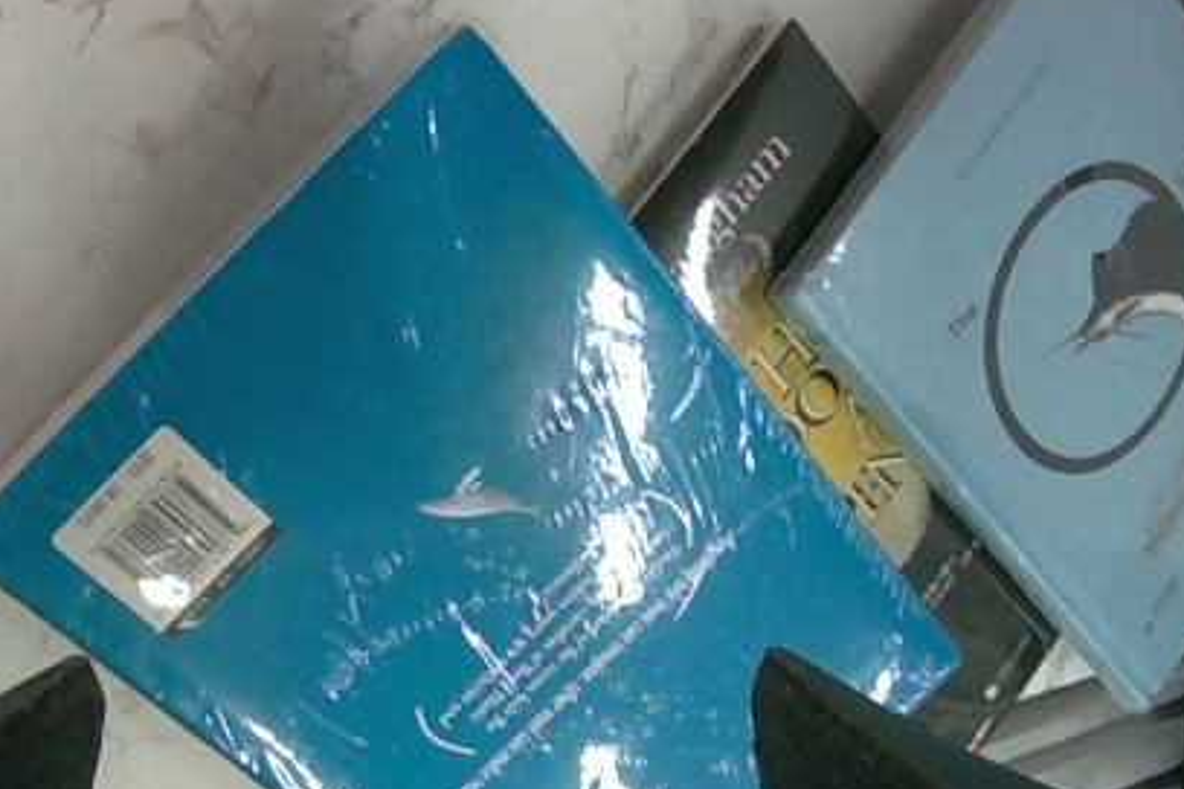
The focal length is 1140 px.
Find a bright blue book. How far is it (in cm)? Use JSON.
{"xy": [430, 511], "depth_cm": 25.6}
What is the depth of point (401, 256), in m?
0.236
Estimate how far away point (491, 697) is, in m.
0.275
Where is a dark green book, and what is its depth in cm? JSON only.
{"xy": [773, 143], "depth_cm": 29.7}
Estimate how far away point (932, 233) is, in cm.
30.5
